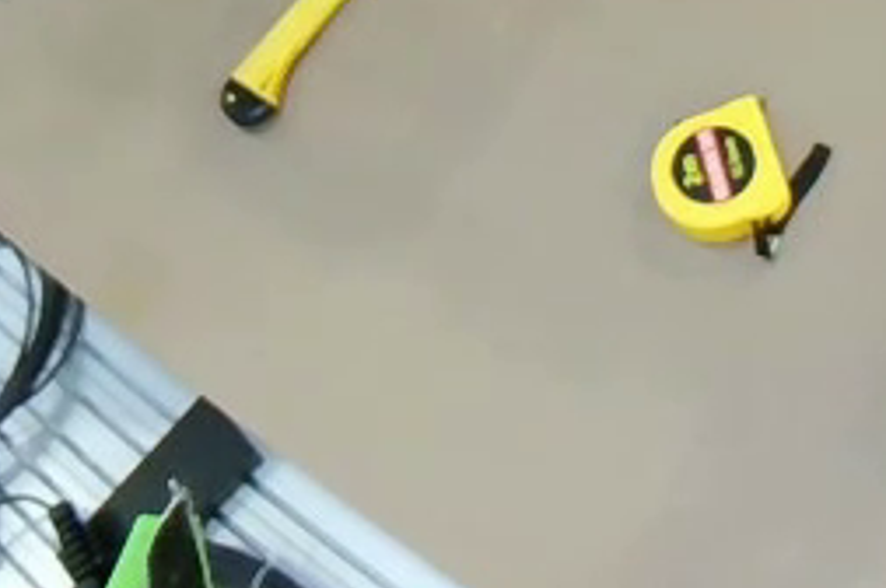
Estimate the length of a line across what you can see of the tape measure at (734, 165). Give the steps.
True size ≈ 6.4 cm
Edges: (693, 237), (765, 113)
Size in the image = √((765 - 693)² + (237 - 113)²) = 143 px
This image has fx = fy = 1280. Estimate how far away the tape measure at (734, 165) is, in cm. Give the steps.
Distance from the camera = focal length · true size / size in the image = 1280 · 6.4 / 143 = 57.3 cm
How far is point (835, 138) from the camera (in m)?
0.587
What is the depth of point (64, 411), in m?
0.746
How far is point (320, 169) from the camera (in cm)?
72.3
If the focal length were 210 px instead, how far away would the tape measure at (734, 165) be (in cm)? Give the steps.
Distance from the camera = focal length · true size / size in the image = 210 · 6.4 / 143 = 9.4 cm
